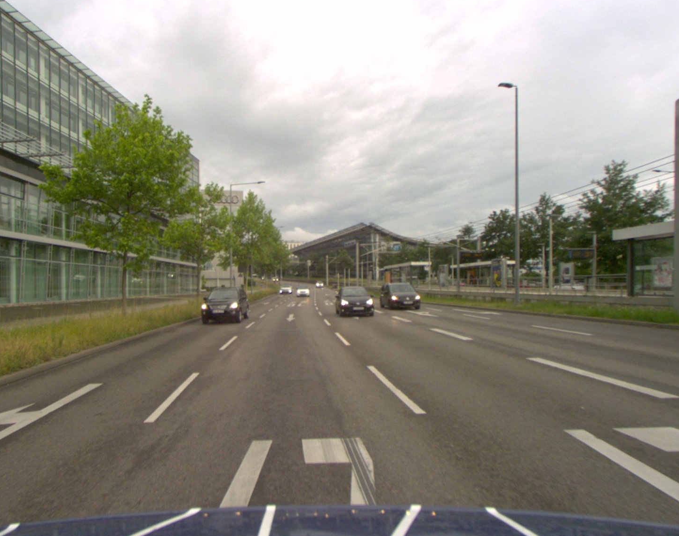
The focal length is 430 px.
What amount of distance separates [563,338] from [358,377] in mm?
7563

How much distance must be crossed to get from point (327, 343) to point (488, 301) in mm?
19330

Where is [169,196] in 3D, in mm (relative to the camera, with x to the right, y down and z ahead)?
(-6972, -2912, 16658)

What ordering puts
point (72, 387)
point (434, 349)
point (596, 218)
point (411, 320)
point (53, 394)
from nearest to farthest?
point (53, 394), point (72, 387), point (434, 349), point (411, 320), point (596, 218)

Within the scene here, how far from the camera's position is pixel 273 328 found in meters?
16.7

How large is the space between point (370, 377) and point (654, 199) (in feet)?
177

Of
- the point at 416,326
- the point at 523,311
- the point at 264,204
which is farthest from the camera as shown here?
the point at 264,204

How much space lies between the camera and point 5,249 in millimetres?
23191

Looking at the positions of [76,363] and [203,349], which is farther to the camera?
[203,349]

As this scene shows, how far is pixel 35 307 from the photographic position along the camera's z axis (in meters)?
22.4

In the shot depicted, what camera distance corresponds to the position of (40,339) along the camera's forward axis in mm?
10104

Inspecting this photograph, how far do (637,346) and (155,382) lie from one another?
10828 millimetres

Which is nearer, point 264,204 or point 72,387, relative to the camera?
point 72,387

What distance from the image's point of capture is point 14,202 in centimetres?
2357

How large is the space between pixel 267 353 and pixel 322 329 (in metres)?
5.89

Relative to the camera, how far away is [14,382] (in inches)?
271

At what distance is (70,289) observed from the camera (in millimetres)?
28431

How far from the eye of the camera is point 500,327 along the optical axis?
52.6 feet

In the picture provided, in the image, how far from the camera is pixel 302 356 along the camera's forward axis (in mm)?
10060

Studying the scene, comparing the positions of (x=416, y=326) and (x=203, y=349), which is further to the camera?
(x=416, y=326)

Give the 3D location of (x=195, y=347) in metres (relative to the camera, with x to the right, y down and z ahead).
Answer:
(-4.24, 2.30, 11.85)

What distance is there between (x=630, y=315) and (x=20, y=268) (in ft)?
97.9

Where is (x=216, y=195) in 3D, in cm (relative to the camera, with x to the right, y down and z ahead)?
(-869, -499, 2881)
